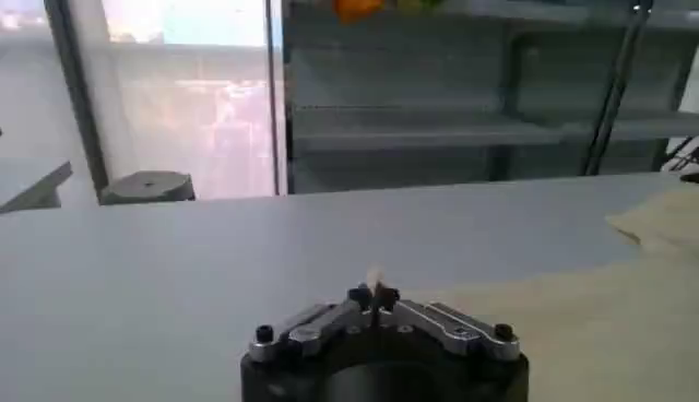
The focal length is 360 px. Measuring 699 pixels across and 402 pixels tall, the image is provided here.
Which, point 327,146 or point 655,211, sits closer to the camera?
point 655,211

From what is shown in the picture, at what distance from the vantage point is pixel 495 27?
1.342 m

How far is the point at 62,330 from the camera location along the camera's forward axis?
23.6 centimetres

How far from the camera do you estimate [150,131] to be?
1386 millimetres

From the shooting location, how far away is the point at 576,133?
1.152 m

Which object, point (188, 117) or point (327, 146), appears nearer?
point (327, 146)

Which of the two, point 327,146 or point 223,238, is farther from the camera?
point 327,146

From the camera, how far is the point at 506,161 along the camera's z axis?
151.4 cm

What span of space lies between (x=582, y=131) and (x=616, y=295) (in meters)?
1.036

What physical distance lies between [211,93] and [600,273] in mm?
1372

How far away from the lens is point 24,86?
1254 mm

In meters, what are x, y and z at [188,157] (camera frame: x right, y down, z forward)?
(-0.651, -0.192, 1.443)

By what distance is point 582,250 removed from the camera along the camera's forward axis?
14.00 inches

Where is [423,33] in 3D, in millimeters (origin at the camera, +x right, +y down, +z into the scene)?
(259, -615, 1281)

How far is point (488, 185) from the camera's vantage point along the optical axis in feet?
1.695

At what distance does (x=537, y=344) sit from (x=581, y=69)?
162.2 cm

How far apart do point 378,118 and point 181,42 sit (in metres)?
0.759

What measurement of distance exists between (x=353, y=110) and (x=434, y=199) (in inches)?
35.06

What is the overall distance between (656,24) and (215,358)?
1500mm

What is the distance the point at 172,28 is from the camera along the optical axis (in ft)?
4.133

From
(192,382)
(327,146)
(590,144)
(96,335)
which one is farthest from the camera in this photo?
(590,144)

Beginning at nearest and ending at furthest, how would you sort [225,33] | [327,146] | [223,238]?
[223,238] → [327,146] → [225,33]

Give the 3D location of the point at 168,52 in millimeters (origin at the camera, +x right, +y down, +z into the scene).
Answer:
(-655, -550, 1289)
